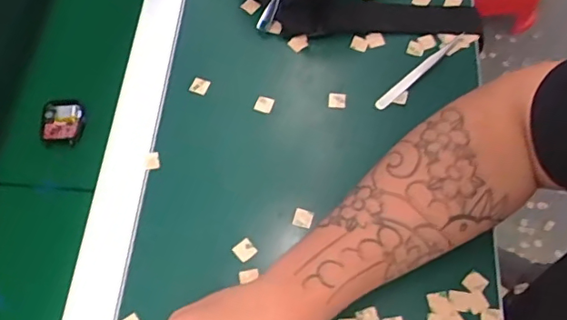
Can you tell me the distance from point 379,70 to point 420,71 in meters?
0.042

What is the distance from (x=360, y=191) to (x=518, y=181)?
119 millimetres

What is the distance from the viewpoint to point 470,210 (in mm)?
400

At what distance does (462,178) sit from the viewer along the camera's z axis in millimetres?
397

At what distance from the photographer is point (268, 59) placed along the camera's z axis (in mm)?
542

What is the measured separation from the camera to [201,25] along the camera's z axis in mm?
549

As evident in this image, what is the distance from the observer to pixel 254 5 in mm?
565

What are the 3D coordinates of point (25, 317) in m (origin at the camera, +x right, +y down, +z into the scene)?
(-0.234, 0.143, 0.492)

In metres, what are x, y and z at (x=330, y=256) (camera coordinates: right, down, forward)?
(0.033, 0.069, 0.386)

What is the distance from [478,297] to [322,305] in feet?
0.466

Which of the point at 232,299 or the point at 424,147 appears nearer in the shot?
the point at 232,299

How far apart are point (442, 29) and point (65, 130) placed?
14.92 inches

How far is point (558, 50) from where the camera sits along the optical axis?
60.16 inches

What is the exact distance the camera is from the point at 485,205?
404mm

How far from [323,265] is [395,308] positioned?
8.7cm

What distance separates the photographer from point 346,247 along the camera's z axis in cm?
38.6

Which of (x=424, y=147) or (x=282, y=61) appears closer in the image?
(x=424, y=147)

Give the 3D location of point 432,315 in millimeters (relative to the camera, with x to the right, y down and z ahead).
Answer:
(118, 123, 427)

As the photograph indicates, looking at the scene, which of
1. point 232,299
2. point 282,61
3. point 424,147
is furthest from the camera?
point 282,61

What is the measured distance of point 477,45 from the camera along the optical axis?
0.552 m

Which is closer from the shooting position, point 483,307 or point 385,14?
point 483,307

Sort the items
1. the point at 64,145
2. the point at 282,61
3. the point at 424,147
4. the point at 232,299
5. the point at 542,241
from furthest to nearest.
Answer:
the point at 542,241, the point at 282,61, the point at 64,145, the point at 424,147, the point at 232,299

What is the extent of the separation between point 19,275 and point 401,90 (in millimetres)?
391
